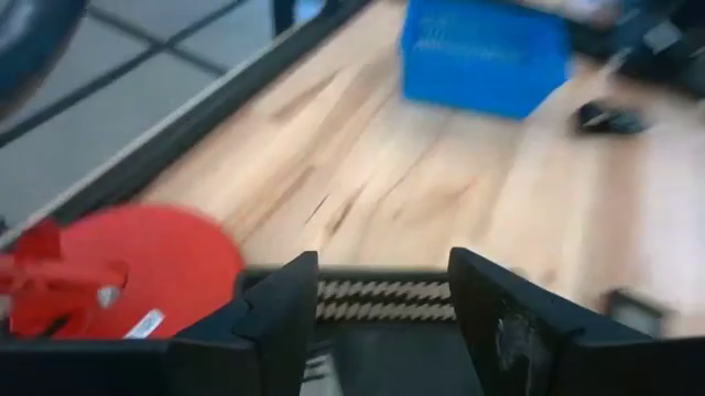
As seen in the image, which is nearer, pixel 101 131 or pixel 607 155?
pixel 607 155

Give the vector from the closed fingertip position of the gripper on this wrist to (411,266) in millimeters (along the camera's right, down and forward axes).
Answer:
(30, 28, 147)

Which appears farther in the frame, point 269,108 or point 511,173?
point 269,108

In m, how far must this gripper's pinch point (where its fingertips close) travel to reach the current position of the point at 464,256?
0.02

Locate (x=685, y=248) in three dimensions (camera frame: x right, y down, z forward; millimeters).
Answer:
(264, 37, 281)

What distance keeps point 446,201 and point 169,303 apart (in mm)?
211

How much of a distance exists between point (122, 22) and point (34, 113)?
30.08 inches

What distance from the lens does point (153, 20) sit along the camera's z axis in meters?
1.97

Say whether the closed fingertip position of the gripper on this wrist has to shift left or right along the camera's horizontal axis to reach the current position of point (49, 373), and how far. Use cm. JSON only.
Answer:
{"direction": "left", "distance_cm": 4.0}

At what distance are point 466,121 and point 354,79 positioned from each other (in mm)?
126

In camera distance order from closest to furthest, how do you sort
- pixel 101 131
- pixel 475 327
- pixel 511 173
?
pixel 475 327
pixel 511 173
pixel 101 131

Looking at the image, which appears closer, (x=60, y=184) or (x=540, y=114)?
(x=540, y=114)

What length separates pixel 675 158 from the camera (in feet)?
1.12

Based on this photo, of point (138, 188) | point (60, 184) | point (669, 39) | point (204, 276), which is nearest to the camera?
point (204, 276)

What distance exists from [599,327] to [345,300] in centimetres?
15.6

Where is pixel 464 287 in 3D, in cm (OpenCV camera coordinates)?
(2.9, 2.3, 9.4)

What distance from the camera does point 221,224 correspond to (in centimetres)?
26.6

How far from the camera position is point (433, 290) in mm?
203

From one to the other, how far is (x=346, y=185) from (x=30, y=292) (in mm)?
203

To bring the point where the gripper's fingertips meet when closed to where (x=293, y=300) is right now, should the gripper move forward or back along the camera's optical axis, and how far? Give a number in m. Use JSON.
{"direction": "back", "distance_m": 0.035}

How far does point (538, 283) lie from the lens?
0.836 ft

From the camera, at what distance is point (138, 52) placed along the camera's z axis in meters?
1.79

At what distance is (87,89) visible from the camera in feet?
5.25

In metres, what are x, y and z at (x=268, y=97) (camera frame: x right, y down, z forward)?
(-0.086, -0.104, 0.356)

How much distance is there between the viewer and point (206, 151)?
0.31 metres

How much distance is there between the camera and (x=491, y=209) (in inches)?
11.47

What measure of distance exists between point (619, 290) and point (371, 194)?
0.614ft
